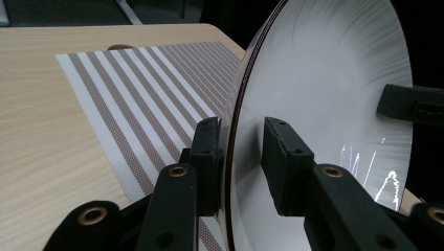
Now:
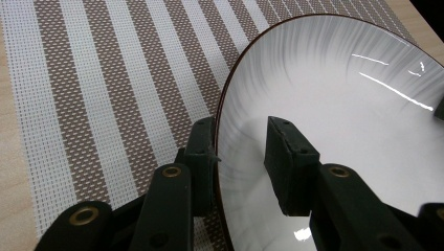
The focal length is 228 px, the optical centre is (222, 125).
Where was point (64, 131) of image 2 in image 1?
[105, 121]
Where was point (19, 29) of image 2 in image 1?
[79, 91]
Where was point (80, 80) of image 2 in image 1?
[107, 105]
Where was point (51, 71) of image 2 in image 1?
[95, 103]
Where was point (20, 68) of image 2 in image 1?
[83, 103]
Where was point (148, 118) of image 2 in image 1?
[137, 116]
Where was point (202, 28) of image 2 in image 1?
[154, 84]
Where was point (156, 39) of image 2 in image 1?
[135, 89]
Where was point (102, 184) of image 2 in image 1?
[123, 137]
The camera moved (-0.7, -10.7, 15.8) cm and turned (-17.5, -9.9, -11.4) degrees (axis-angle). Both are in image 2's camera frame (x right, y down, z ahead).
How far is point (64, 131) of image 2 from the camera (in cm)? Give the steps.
Match in image 1: (105, 121)
Lens distortion: small
With the camera's turn undone = (105, 121) rotated by (17.5, 9.9, 11.4) degrees = (155, 32)
Parallax in y = 32 − 131 = -99 px
Pixels from centre = 32 − 125 = -93 px
Depth = (focal length × move down − pixels from centre × move ahead) ÷ parallax = (228 × (-10.7) − (-93) × 15.8) ÷ (-99) = (-2439.6 − (-1469.4)) ÷ (-99) = -970.2 ÷ (-99) = 9.8 cm
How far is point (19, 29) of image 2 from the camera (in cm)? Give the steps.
Match in image 1: (79, 91)
Lens distortion: small
With the camera's turn undone = (79, 91) rotated by (17.5, 9.9, 11.4) degrees = (133, -5)
Parallax in x = 133 − 19 = 114 px
Pixels from centre = 133 − 222 = -89 px
Depth = (focal length × move right − pixels from centre × move ahead) ÷ parallax = (228 × (-0.7) − (-89) × 15.8) ÷ 114 = (-159.6 − (-1406.2)) ÷ 114 = 1246.6 ÷ 114 = 10.9 cm
